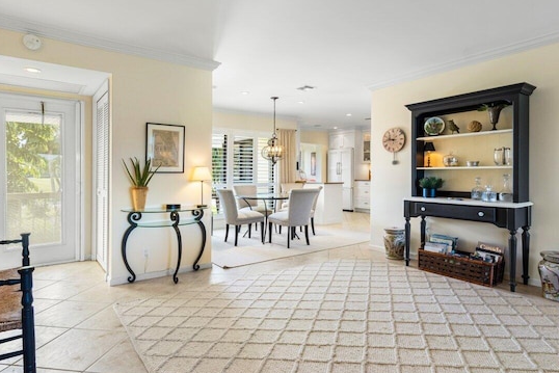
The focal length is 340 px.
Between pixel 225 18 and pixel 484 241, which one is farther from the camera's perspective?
pixel 484 241

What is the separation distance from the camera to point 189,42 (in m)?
3.47

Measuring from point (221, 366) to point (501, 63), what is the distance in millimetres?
4106

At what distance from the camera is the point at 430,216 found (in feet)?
13.5

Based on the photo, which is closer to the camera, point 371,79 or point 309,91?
point 371,79

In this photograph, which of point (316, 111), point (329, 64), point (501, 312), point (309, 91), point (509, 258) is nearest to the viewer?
point (501, 312)

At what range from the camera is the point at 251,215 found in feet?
18.5

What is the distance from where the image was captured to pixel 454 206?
3742 millimetres

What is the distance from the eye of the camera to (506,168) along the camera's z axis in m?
3.68

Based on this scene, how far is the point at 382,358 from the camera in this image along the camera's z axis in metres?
2.13

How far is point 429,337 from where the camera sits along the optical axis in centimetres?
241

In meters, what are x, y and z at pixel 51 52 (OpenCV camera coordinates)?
(-2.14, -1.26, 3.15)

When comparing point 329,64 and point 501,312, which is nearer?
point 501,312

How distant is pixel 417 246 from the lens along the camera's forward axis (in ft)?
15.0

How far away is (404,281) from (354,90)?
3183 millimetres

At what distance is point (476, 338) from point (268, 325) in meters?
1.48

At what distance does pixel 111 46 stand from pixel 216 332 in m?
2.95

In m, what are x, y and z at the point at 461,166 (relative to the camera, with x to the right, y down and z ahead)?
(2.16, -0.23, 4.01)

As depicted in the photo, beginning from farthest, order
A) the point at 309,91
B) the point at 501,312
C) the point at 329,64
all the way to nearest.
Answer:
the point at 309,91
the point at 329,64
the point at 501,312

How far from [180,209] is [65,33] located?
2012 millimetres

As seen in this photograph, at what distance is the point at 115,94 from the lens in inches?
138

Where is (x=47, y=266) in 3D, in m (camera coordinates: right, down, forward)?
(-2.90, 1.00, 4.21)

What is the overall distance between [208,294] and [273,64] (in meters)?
2.84
